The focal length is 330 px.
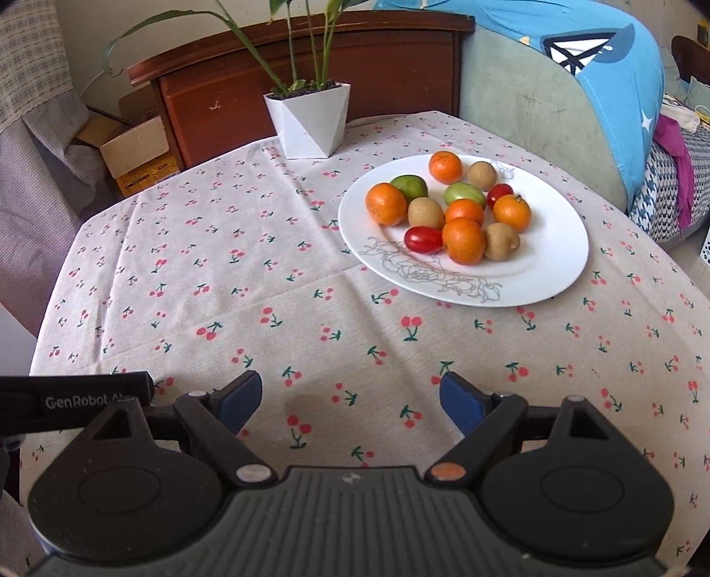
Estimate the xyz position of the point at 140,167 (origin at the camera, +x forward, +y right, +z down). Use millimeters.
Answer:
(470, -374, -234)

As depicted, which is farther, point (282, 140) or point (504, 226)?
point (282, 140)

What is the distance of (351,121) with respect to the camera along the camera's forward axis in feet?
1.444

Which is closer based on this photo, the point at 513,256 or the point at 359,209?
the point at 513,256

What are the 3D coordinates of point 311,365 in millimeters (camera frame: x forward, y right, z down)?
(181, -22, 38)

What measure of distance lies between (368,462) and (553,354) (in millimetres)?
124

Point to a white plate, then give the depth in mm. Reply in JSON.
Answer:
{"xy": [546, 266], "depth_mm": 202}

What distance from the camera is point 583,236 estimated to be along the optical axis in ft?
0.690

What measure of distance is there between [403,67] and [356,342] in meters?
0.432

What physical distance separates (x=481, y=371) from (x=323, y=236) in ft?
0.516

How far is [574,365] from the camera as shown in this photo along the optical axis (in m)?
0.163

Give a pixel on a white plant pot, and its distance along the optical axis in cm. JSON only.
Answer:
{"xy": [306, 120], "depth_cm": 32.9}

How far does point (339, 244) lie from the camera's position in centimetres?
25.1

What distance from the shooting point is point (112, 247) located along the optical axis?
0.286 metres

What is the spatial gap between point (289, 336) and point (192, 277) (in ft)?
0.354

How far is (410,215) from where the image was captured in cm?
23.2

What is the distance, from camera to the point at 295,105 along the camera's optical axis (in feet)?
1.021

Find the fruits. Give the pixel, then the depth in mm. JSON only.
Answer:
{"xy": [451, 211], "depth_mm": 223}

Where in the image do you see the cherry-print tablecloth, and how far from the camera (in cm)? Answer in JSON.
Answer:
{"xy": [222, 275], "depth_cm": 23.8}

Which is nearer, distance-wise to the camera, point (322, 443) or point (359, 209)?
point (322, 443)

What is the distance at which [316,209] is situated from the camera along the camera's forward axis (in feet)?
0.935
